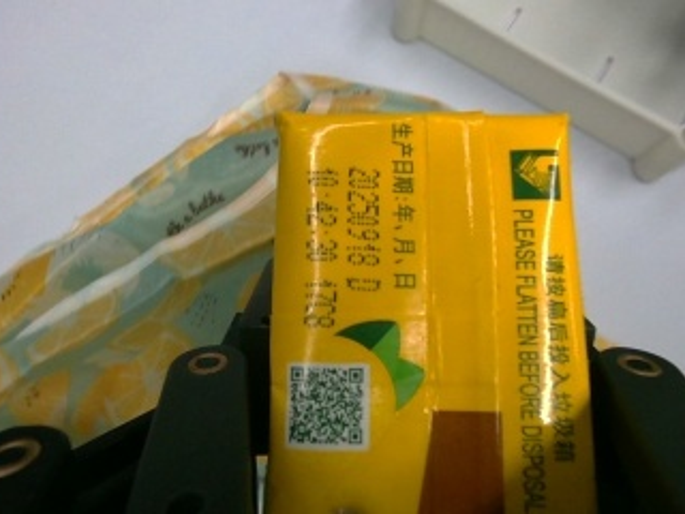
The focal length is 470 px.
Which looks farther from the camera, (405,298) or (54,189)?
(54,189)

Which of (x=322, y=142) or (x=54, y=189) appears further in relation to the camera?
(x=54, y=189)

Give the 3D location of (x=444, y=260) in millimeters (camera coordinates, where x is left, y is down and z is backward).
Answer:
(-16, 0, -72)

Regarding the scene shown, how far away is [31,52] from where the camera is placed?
26.4 cm

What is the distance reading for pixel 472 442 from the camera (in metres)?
0.067

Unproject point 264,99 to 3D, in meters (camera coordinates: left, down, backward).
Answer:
(0.040, -0.081, -0.241)

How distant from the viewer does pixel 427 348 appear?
0.229 ft

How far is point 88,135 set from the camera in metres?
0.251

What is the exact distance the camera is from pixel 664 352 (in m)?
0.228

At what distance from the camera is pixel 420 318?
0.231 feet

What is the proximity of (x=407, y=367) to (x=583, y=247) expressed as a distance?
211mm

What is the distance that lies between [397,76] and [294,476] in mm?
249

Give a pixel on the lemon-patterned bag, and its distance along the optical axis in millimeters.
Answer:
(82,311), 161 millimeters

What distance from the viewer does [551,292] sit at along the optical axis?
7.1 cm

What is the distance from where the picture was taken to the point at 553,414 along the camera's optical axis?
0.223 feet

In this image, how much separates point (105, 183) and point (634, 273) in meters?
0.281

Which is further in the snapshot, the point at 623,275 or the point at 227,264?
the point at 623,275

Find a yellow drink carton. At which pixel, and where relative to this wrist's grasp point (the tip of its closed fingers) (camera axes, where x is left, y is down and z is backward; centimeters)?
(424,311), offset (0.0, 0.1, 4.3)

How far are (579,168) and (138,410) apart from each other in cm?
25.8
